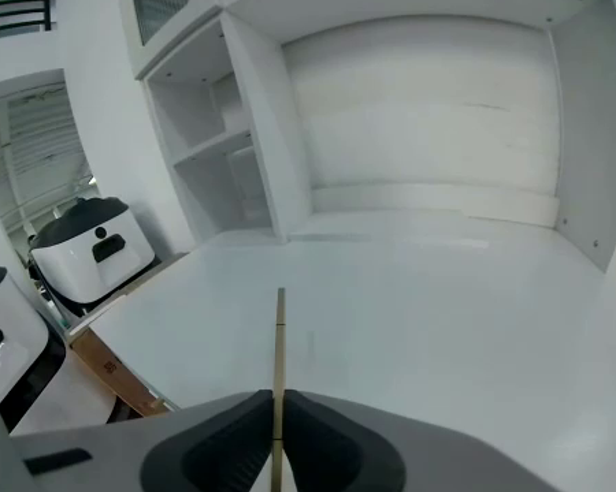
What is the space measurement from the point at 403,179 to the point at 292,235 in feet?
1.07

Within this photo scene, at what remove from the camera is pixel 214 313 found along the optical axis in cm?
26.1

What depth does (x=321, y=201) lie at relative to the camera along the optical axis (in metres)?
0.62

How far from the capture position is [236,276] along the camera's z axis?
0.35 meters

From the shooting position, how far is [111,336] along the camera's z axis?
23.0 cm

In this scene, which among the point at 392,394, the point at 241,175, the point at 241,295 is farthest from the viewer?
the point at 241,175

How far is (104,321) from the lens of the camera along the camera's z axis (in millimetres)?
273

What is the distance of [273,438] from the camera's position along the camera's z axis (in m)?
0.08

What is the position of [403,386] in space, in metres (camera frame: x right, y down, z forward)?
(0.082, 0.109, 0.139)

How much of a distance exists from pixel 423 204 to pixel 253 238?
0.45m

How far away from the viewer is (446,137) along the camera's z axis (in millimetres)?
453

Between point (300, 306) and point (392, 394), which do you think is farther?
point (300, 306)

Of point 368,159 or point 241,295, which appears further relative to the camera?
point 368,159

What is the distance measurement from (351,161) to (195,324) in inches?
21.14

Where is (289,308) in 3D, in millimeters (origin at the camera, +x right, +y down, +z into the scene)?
(-22, 78, 251)

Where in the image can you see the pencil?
(278, 361)

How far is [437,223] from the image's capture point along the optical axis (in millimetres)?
445

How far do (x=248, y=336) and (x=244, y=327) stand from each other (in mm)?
19
